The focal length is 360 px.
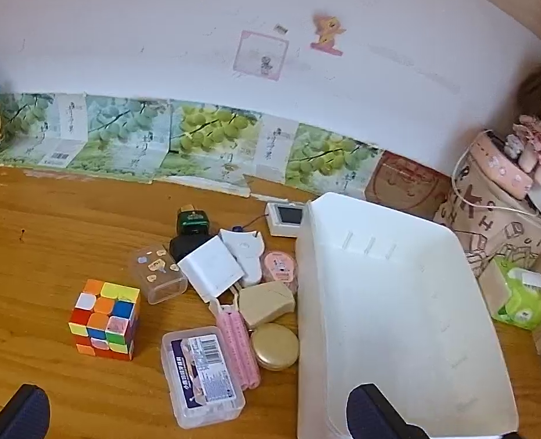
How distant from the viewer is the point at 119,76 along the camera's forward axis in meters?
0.531

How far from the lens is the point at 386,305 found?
46.6 centimetres

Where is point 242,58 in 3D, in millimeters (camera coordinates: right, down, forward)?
(-33, -257, 527)

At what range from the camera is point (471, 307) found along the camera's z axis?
0.416 metres

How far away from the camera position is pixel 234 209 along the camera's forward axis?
1.767 feet

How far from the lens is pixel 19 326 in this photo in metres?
0.298

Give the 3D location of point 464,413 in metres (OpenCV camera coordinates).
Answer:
(0.259, 0.221, 0.355)

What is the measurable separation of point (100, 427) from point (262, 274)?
10.15 inches

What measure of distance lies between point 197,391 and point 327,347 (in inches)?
4.68

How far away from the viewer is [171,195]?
52.7 cm

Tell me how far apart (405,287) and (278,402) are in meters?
0.282

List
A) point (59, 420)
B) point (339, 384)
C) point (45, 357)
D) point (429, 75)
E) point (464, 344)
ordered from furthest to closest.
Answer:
point (429, 75)
point (464, 344)
point (339, 384)
point (45, 357)
point (59, 420)

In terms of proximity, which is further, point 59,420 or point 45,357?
point 45,357

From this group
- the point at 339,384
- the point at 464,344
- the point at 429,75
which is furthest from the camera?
the point at 429,75

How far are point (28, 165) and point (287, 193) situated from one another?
0.453m

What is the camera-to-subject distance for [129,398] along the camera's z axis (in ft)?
0.926

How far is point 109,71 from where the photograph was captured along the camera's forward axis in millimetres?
525

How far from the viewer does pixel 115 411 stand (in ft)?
0.880

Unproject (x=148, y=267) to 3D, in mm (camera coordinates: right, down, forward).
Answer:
(-133, 52, 373)

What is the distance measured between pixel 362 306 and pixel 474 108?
1.380ft

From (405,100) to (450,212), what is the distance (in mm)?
221

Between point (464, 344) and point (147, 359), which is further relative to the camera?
point (464, 344)
